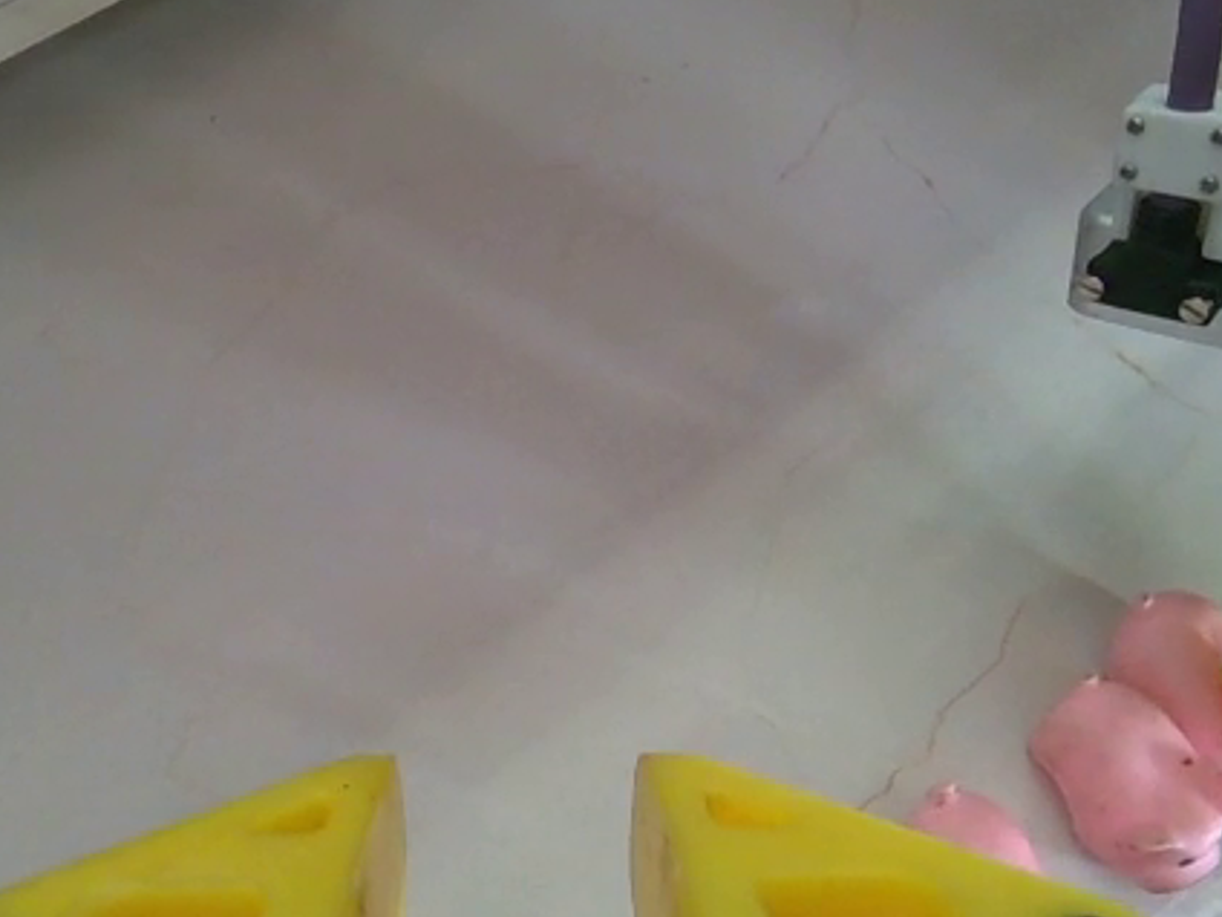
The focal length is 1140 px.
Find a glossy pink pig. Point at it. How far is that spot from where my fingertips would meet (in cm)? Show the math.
Where the fingertips would meet: at (519, 812), depth ≈ 9.4 cm
Glossy pink pig: at (949, 811), depth ≈ 24.2 cm
Ahead = object depth - fingertip depth = 24.2 - 9.4 = 14.8 cm
Right of the fingertips ≈ 9.5 cm
Down from the fingertips ≈ 5.5 cm
Straight-line distance = √(ahead² + right² + down²) = √(14.8² + 9.5² + 5.5²) = 18.4 cm
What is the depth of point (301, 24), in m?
0.343
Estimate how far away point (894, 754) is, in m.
0.267
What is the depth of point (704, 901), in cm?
6.7
